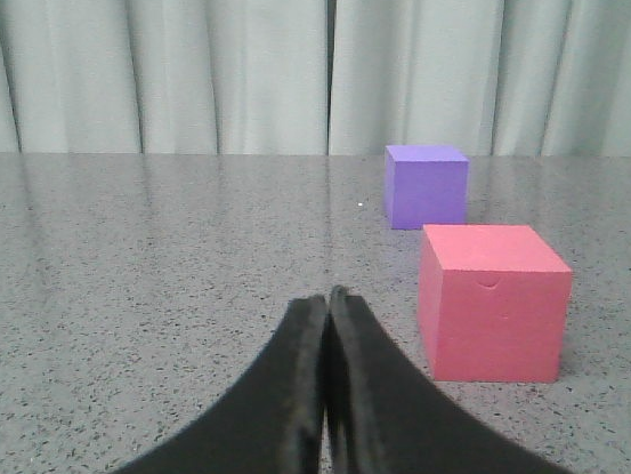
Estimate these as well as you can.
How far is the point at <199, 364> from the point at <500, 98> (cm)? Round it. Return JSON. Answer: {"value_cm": 56}
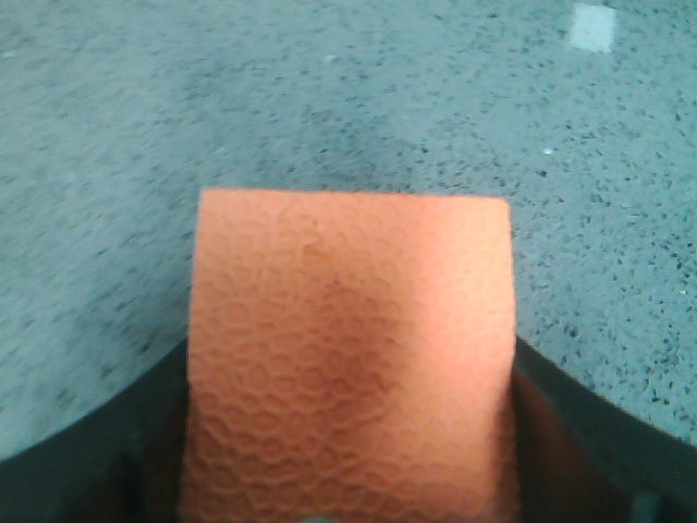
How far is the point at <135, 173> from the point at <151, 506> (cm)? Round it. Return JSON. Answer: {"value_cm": 14}
